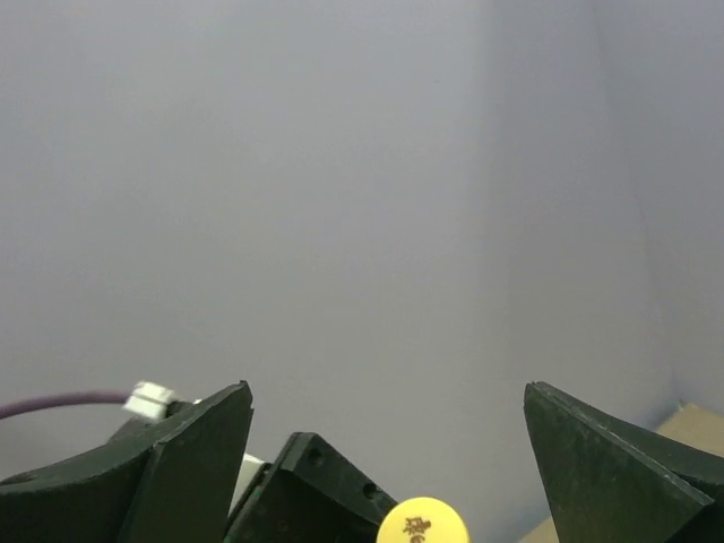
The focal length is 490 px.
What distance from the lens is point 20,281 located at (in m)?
0.538

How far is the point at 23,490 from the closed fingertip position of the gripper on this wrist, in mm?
98

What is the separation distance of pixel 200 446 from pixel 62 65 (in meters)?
0.564

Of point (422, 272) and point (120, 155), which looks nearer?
point (120, 155)

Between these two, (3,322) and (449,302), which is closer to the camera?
(3,322)

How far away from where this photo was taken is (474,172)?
69.4cm

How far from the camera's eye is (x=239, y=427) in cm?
13.5

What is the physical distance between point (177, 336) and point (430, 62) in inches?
18.78

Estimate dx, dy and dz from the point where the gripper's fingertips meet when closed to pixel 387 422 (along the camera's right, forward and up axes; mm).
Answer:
(29, 545, -176)

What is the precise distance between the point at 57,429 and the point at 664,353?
939 mm

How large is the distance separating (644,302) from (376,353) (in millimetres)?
502

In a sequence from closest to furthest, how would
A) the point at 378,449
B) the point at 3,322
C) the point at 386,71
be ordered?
the point at 3,322
the point at 386,71
the point at 378,449

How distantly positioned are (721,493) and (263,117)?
60.2 centimetres

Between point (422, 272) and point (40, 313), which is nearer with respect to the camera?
point (40, 313)

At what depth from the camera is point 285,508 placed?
229mm

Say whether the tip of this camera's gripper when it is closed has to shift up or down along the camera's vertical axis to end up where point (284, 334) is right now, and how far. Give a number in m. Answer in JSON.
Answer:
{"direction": "down", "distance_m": 0.042}

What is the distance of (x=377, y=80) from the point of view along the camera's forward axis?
636 millimetres

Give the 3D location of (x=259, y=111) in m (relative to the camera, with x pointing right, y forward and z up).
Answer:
(-0.121, 0.595, 0.190)

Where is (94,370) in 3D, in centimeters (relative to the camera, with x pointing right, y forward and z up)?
(-29.9, 56.9, -11.1)

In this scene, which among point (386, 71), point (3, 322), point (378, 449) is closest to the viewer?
point (3, 322)

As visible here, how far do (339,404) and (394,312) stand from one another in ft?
0.472

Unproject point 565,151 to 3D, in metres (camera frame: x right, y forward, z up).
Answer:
(0.315, 0.740, 0.186)

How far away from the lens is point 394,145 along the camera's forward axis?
65.3cm

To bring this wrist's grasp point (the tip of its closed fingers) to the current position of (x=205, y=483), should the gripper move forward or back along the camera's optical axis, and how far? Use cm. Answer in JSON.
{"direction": "back", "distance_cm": 3.5}

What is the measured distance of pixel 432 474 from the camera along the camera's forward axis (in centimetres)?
72.4

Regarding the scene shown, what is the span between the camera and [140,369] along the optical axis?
1.914 feet

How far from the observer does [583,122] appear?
74.6cm
